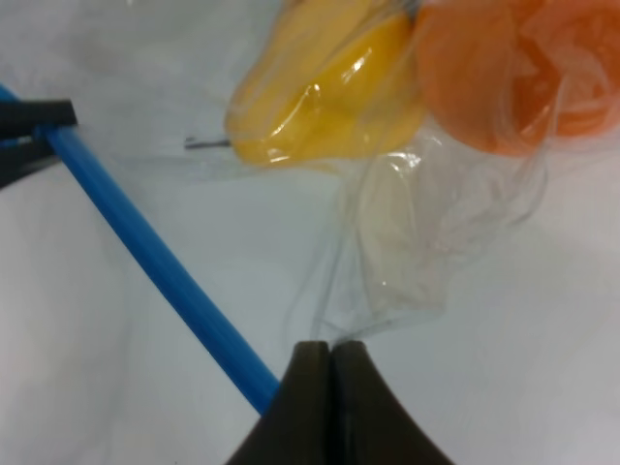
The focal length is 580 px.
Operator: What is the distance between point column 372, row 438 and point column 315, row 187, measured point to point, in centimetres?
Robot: 17.8 cm
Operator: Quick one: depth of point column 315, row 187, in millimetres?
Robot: 253 mm
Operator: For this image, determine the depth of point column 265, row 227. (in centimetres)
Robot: 26.6 cm
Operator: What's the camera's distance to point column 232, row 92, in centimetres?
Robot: 27.8 cm
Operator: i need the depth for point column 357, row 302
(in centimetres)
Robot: 23.8 cm
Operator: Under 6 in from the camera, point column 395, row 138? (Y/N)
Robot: N
